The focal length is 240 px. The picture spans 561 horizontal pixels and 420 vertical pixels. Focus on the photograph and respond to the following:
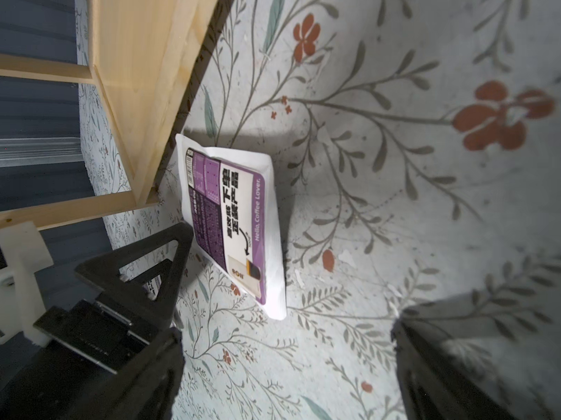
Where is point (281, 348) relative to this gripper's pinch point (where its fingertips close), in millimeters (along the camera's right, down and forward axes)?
(-4, 41, 69)

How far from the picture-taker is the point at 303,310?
0.465ft

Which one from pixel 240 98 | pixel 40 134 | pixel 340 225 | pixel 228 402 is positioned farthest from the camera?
pixel 40 134

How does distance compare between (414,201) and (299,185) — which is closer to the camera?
(414,201)

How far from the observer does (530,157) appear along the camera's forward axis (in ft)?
0.20

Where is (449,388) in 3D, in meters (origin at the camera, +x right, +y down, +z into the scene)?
(0.046, 0.045, 0.062)

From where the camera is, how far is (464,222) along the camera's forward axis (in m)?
0.07

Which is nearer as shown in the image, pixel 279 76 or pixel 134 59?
pixel 279 76

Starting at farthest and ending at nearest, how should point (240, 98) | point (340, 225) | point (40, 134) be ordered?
point (40, 134), point (240, 98), point (340, 225)

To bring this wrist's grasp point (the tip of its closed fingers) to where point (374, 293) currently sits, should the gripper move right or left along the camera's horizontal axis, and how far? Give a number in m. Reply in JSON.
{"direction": "right", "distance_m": 0.037}

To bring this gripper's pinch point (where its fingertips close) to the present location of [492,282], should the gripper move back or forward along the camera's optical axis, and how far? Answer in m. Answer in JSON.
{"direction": "back", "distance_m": 0.023}

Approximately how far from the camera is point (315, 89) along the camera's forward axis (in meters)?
0.11

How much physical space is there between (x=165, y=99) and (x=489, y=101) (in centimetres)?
17.9

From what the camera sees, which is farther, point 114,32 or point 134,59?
point 114,32

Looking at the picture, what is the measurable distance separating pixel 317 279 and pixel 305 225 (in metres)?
0.03

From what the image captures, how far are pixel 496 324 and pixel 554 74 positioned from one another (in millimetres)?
69

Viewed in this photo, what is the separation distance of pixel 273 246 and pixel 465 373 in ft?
0.32

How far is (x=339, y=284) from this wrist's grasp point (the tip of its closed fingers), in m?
0.04

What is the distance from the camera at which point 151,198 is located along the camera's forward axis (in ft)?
0.95

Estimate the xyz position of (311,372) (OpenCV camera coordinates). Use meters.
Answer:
(0.020, 0.094, 0.147)

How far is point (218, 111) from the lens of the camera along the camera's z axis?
16.6cm

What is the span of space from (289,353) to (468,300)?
11.7cm

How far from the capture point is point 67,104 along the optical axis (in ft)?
1.94

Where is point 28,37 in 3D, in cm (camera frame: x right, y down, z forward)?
(-45.8, -29.4, 44.7)

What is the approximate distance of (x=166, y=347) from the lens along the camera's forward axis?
3.38 inches

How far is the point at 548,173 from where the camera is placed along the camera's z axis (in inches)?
2.34

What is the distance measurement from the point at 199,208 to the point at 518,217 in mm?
182
